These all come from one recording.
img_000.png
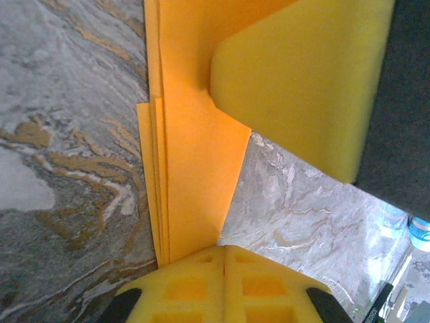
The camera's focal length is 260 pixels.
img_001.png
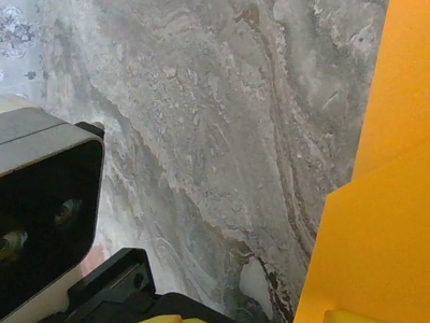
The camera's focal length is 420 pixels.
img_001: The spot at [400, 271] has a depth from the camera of 7 centimeters.
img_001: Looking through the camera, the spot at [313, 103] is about 11 centimeters away.
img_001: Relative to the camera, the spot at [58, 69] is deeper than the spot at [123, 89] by 21 centimeters.
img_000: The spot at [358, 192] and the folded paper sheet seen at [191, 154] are 17 centimeters apart.
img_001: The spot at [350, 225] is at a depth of 8 centimeters.
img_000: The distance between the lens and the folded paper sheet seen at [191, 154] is 7 centimeters.
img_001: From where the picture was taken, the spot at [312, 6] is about 11 centimeters away.
